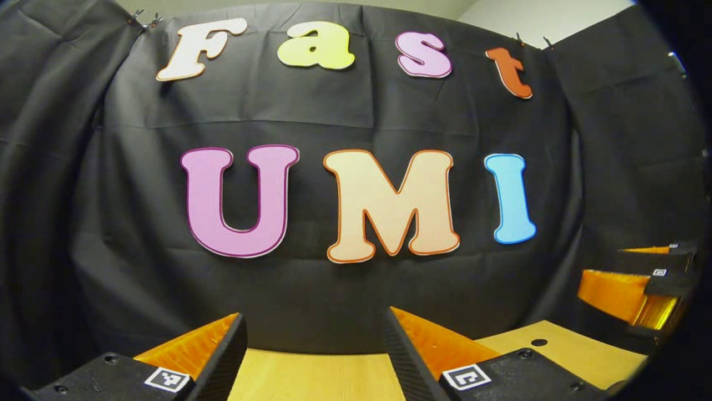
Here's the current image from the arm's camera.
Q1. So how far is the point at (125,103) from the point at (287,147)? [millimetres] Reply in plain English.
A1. About 585 mm.

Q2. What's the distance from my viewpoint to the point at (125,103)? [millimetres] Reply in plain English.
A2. Looks like 549 mm.

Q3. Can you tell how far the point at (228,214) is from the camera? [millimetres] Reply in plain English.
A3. 593 mm.

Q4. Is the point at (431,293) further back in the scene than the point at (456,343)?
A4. Yes.

